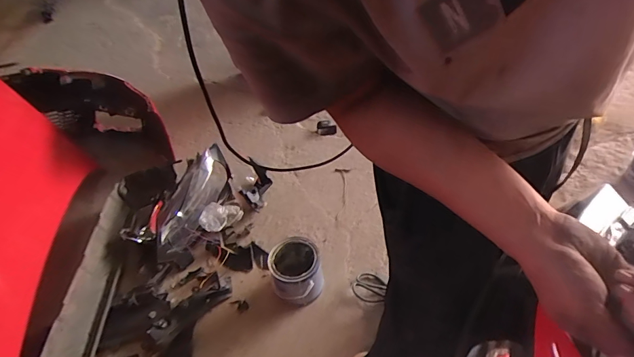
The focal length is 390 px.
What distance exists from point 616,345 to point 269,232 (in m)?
1.187

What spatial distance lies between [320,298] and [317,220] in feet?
1.053

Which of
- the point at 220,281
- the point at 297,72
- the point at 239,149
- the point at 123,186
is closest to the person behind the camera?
the point at 297,72

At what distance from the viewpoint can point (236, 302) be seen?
1.228m

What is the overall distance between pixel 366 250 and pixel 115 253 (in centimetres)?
82.4

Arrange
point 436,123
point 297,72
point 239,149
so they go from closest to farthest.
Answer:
point 297,72 < point 436,123 < point 239,149

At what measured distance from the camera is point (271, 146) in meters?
1.783

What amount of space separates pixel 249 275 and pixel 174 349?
1.018 feet

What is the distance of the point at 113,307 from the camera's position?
1.197 meters

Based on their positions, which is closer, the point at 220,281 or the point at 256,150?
the point at 220,281

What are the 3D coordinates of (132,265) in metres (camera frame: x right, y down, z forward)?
(-0.614, 0.290, 1.283)

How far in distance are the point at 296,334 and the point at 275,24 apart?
3.526 feet

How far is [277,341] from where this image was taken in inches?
44.75

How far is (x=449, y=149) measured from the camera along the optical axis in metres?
0.370

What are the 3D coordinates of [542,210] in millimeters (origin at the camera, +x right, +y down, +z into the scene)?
(197, 28, 338)

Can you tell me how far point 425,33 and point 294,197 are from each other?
1313 millimetres

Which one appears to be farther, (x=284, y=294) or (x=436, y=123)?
(x=284, y=294)

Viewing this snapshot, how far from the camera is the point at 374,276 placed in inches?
49.82

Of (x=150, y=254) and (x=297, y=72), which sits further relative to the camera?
(x=150, y=254)

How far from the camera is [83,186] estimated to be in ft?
4.602

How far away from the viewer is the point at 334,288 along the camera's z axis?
1256 millimetres

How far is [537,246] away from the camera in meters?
0.327

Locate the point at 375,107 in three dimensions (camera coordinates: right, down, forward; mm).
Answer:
(56, -69, 375)
